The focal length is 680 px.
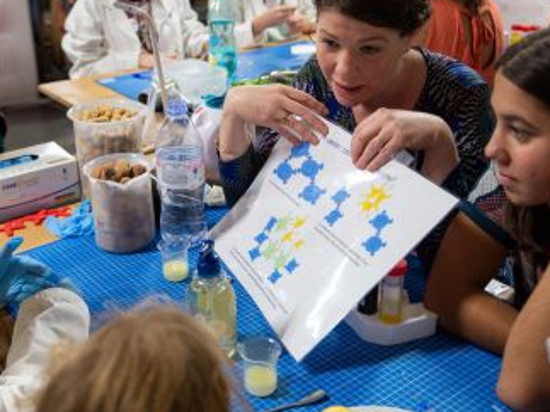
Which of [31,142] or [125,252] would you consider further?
[31,142]

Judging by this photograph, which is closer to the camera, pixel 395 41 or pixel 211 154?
pixel 395 41

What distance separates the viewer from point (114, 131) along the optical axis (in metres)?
1.69

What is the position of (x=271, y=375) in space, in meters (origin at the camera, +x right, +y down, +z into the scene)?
(-0.01, 0.26, 1.08)

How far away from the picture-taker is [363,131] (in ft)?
3.88

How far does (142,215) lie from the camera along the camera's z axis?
1486 mm

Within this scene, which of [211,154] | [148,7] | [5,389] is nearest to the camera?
[5,389]

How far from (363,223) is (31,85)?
4395mm

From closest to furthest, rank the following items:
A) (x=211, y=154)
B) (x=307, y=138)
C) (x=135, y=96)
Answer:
(x=307, y=138) → (x=211, y=154) → (x=135, y=96)

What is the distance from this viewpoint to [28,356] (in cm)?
110

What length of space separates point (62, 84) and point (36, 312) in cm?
171

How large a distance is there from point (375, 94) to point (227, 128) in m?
0.33

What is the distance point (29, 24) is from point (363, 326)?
4316 mm

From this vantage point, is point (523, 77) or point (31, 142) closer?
point (523, 77)

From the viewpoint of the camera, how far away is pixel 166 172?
1.50m

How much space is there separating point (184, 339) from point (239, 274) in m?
0.62

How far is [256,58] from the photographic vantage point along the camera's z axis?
9.93 feet

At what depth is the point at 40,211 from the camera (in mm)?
1713

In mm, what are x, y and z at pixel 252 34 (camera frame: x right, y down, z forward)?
(-108, -828, 3237)

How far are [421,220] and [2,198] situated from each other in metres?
1.07

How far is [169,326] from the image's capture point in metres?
0.66

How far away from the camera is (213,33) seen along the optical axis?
2779 millimetres

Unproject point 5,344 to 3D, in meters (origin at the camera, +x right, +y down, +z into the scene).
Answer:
(-0.49, 0.25, 1.24)
